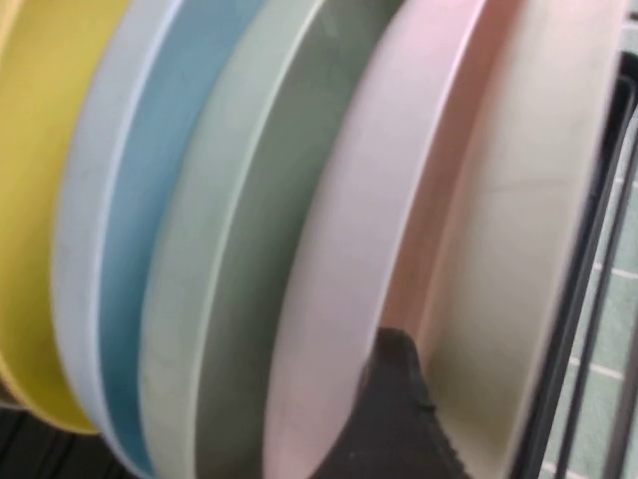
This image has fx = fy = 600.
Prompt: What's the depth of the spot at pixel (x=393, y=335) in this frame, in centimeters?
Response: The depth is 11.0cm.

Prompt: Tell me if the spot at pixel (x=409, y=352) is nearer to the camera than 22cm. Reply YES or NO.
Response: YES

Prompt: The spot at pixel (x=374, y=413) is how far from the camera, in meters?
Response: It's about 0.082m away.

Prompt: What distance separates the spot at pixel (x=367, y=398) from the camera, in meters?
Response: 0.086m from the camera.

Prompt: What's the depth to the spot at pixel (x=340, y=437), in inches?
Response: 3.0in, roughly.

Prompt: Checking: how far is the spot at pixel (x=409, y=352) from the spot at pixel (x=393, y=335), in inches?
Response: Close to 0.3in.

